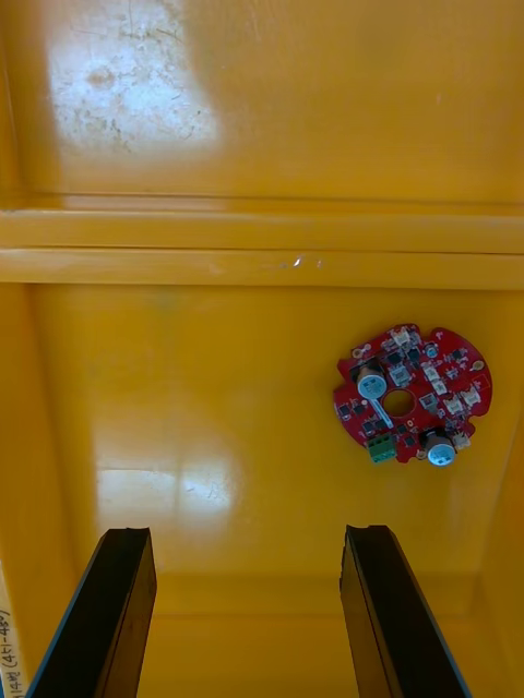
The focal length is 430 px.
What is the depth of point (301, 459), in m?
0.284
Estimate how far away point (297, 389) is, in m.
0.267
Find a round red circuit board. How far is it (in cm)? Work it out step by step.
Position in the image: (444, 382)
Opposite edges: (336, 409), (490, 373)
Size in pixels = √((490 - 336)² + (409 - 373)²) = 158 px
True size ≈ 9.1 cm
Depth = focal length × true size / size in pixels = 430 × 9.1 / 158 = 24.8 cm
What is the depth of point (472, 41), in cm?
20.8
